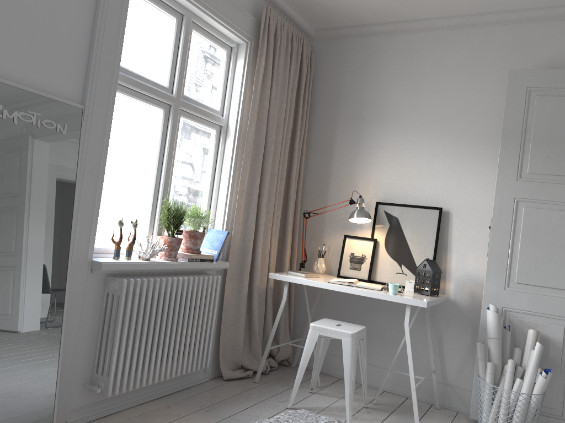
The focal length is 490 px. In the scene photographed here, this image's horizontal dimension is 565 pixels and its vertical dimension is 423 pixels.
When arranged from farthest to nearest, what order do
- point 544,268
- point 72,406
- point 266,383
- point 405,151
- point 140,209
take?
point 405,151 → point 266,383 → point 544,268 → point 140,209 → point 72,406

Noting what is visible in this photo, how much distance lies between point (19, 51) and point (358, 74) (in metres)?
2.62

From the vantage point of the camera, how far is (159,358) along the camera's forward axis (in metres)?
2.75

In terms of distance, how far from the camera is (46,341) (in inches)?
84.8

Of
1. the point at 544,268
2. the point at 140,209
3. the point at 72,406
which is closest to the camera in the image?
the point at 72,406

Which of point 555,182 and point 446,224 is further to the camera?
point 446,224

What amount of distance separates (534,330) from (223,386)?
204 cm

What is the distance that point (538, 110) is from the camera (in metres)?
3.19

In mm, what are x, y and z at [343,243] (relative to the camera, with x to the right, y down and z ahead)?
(471, 263, 3784)

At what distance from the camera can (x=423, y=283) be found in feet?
11.1

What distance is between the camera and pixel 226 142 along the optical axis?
3.42 m

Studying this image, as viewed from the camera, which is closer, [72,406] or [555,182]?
[72,406]

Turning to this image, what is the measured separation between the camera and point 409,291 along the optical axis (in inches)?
132

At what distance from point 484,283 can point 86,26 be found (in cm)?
289

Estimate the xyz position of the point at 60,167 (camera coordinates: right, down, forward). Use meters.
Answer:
(-1.00, -0.19, 2.20)

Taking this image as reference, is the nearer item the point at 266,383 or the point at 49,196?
the point at 49,196

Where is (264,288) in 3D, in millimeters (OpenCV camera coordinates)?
(-137, 582, 3621)

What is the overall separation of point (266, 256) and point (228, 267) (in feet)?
1.30

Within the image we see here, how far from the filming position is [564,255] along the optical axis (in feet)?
10.1

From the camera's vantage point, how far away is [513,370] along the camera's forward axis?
2.95m

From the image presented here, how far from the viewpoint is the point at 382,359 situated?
12.0 ft

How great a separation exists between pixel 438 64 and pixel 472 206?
43.4 inches

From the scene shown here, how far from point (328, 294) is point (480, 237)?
4.05ft
